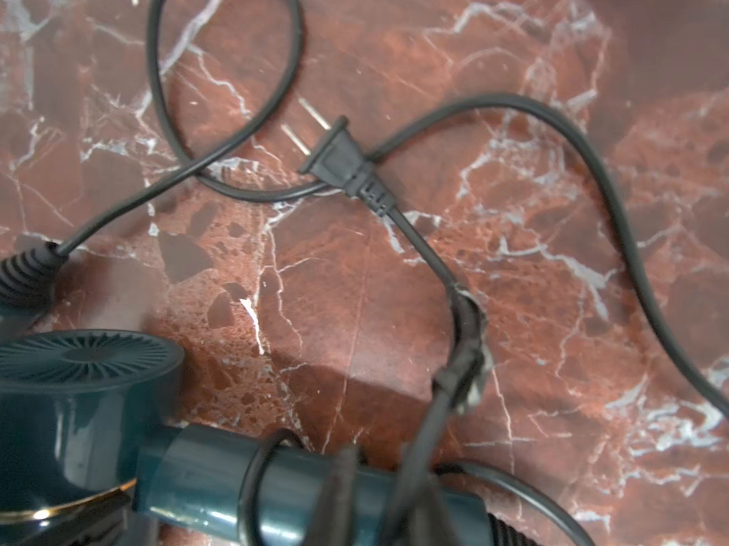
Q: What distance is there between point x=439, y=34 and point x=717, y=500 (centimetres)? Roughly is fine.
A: 21 cm
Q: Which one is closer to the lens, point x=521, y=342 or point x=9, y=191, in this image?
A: Point x=521, y=342
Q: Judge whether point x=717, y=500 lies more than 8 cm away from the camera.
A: Yep
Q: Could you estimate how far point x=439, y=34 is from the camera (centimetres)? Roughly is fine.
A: 14 cm
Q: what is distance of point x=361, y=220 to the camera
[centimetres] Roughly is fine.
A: 15 cm
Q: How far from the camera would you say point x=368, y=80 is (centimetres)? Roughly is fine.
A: 14 cm
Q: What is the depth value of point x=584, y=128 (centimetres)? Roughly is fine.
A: 13 cm
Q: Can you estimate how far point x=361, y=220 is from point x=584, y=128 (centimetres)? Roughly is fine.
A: 10 cm
